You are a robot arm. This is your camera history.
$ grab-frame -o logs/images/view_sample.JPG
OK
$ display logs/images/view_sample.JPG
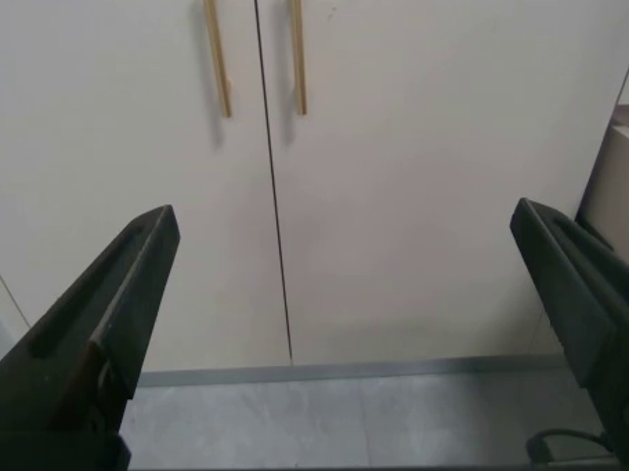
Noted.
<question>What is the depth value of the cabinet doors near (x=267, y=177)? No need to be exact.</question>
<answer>0.54 m</answer>
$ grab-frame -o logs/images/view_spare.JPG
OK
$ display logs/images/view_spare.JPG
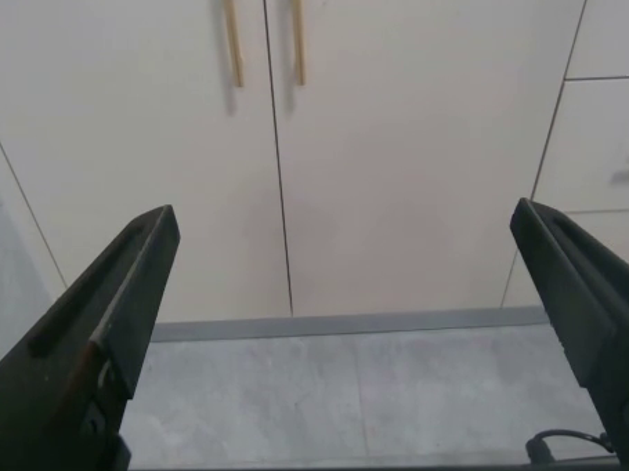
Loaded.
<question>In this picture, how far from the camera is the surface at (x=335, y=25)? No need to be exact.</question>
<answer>0.55 m</answer>
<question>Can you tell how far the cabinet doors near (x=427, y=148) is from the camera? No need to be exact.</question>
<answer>0.66 m</answer>
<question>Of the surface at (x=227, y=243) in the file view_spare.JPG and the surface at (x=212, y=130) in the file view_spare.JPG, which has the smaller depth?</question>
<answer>the surface at (x=212, y=130) in the file view_spare.JPG</answer>
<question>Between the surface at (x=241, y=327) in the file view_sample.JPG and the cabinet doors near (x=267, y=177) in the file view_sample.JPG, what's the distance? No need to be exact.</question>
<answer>0.27 m</answer>
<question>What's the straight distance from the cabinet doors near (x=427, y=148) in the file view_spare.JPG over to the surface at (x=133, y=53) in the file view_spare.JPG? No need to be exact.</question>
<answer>0.42 m</answer>
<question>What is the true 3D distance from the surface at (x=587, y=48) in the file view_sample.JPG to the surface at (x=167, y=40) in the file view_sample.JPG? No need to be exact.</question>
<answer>0.43 m</answer>
